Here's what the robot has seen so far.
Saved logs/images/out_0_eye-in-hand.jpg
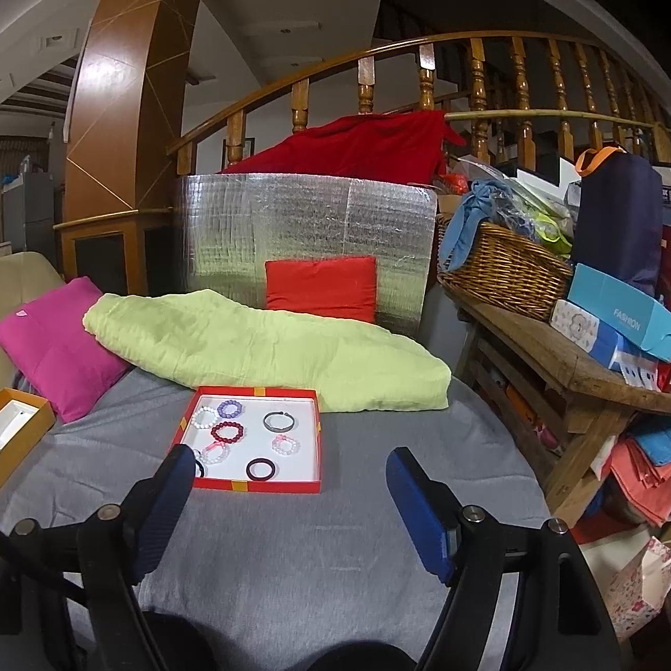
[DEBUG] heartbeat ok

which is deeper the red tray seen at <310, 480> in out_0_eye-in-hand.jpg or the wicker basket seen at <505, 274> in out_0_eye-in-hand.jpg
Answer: wicker basket
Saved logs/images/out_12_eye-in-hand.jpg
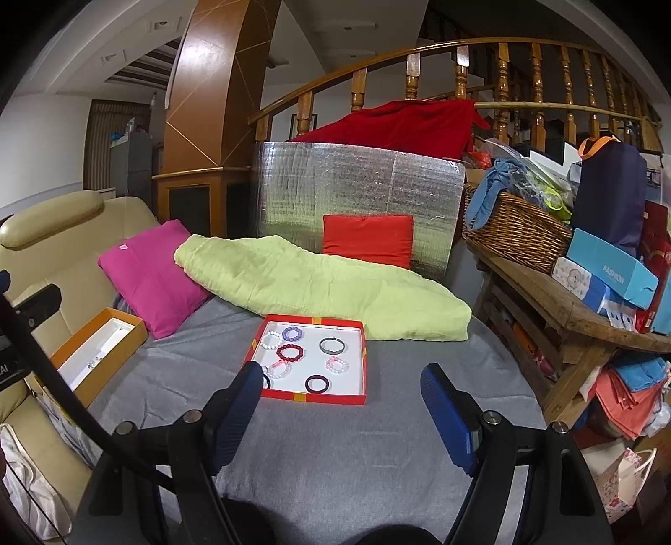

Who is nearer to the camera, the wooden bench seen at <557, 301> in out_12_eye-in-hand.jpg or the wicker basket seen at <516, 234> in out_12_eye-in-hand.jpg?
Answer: wooden bench
